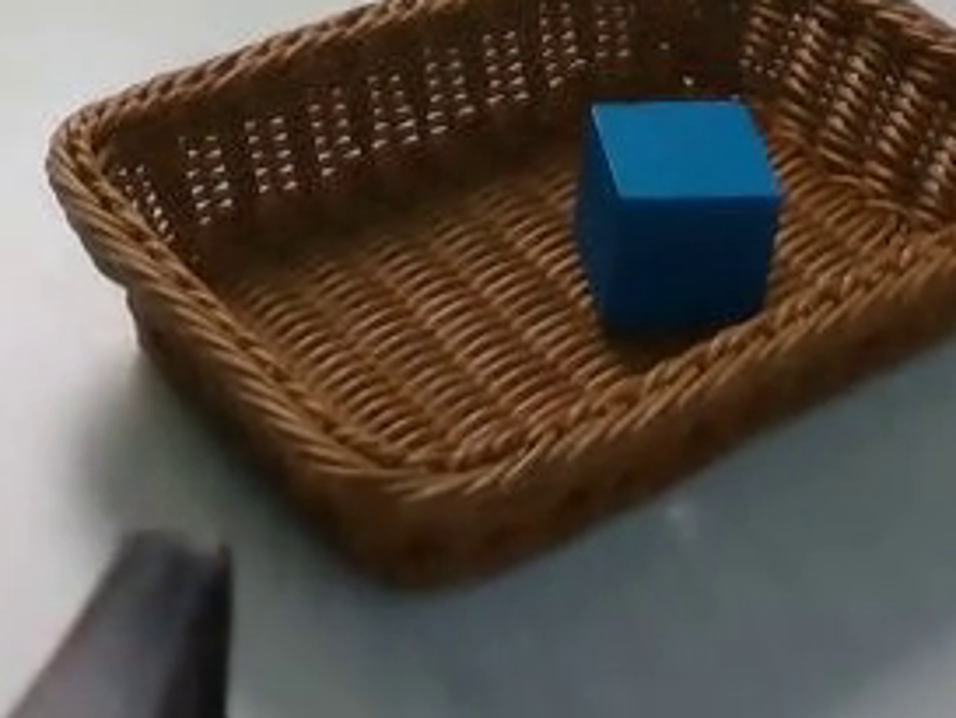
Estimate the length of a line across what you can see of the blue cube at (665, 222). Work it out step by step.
True size ~ 6.2 cm
Opposite edges: (576, 222), (775, 222)
Apparent size = 775 - 576 = 199 px
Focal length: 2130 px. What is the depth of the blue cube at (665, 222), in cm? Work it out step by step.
Distance = focal length * true size / apparent size = 2130 * 6.2 / 199 = 66.4 cm
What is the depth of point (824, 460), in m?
0.636
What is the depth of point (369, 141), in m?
0.704
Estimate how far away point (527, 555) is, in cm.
59.6
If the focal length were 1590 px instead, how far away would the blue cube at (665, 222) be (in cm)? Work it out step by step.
Distance = focal length * true size / apparent size = 1590 * 6.2 / 199 = 49.5 cm
